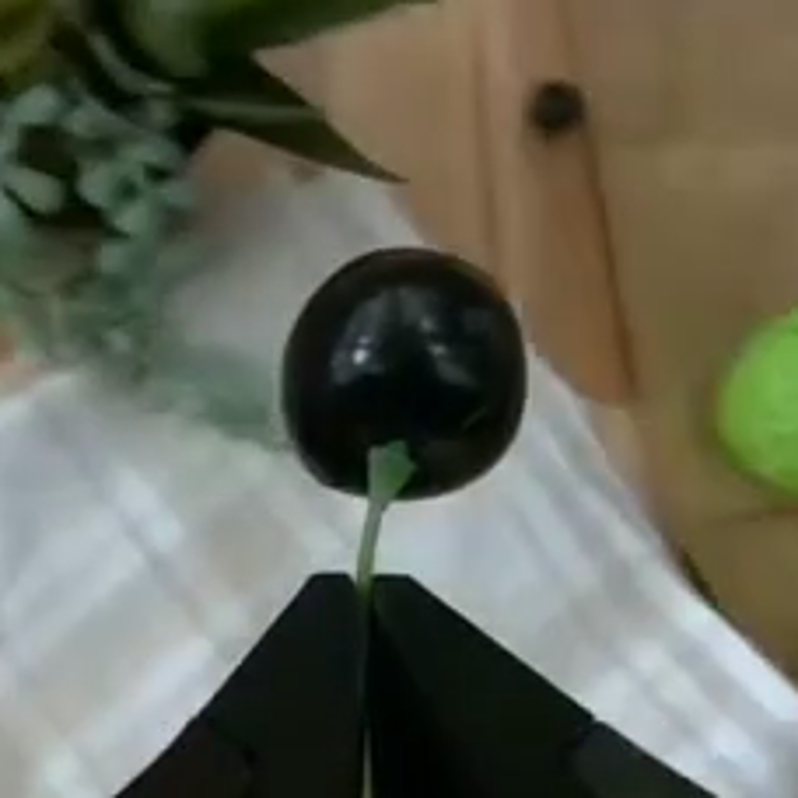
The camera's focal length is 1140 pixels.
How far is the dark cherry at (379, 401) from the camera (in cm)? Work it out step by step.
True size ≈ 2.5 cm
Edges: (309, 468), (500, 288)
Apparent size = √((500 - 309)² + (468 - 288)²) = 262 px
Depth = focal length · true size / apparent size = 1140 · 2.5 / 262 = 10.9 cm
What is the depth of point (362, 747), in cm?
7.2
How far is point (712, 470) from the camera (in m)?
0.307
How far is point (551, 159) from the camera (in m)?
0.323
